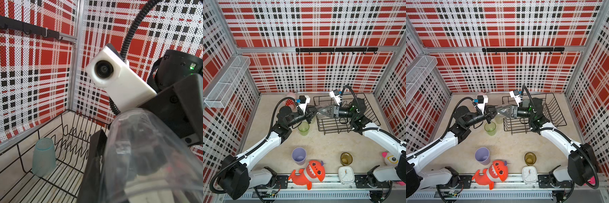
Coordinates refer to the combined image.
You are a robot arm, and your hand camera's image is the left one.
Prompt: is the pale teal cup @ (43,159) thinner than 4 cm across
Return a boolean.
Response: False

